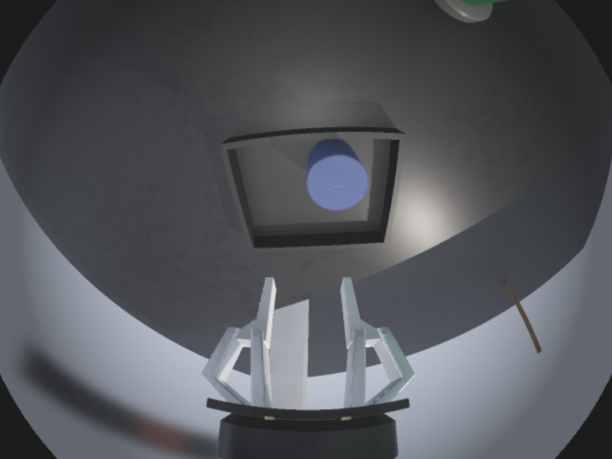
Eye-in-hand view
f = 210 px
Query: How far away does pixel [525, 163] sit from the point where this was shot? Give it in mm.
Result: 200 mm
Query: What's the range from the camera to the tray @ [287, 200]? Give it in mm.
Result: 264 mm
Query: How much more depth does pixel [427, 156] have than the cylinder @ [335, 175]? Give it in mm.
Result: 42 mm
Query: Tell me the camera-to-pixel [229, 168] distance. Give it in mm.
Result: 210 mm
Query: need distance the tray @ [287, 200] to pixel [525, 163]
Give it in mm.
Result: 401 mm
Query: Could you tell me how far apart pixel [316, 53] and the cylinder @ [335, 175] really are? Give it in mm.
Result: 131 mm
